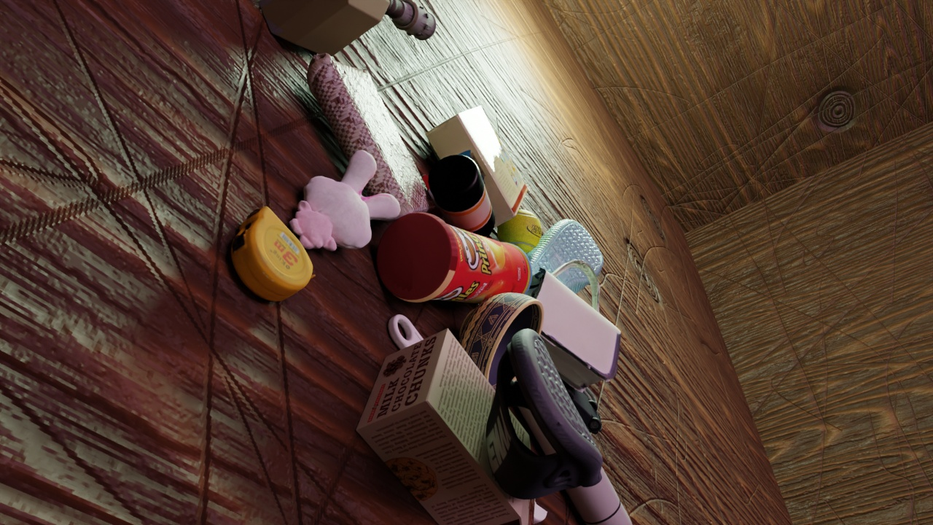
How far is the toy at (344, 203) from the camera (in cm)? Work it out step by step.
Opposite edges: (305, 248), (393, 195)
Physical size ~ 9.3 cm
Apparent size = sqrt((393 - 305)**2 + (248 - 195)**2) = 103 px
Focal length ~ 670 px
Depth = focal length * physical size / apparent size = 670 * 9.3 / 103 = 60.5 cm
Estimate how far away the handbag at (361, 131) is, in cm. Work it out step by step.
Opposite edges: (325, 54), (410, 213)
Physical size ~ 19.2 cm
Apparent size = sqrt((410 - 325)**2 + (213 - 54)**2) = 180 px
Depth = focal length * physical size / apparent size = 670 * 19.2 / 180 = 71.5 cm
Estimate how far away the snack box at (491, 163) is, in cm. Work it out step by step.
Opposite edges: (452, 117), (511, 218)
Physical size ~ 16.8 cm
Apparent size = sqrt((511 - 452)**2 + (218 - 117)**2) = 117 px
Depth = focal length * physical size / apparent size = 670 * 16.8 / 117 = 96.2 cm
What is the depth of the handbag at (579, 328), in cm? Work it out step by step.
Opposite edges: (541, 268), (592, 384)
Physical size ~ 17.4 cm
Apparent size = sqrt((592 - 541)**2 + (384 - 268)**2) = 127 px
Depth = focal length * physical size / apparent size = 670 * 17.4 / 127 = 91.8 cm
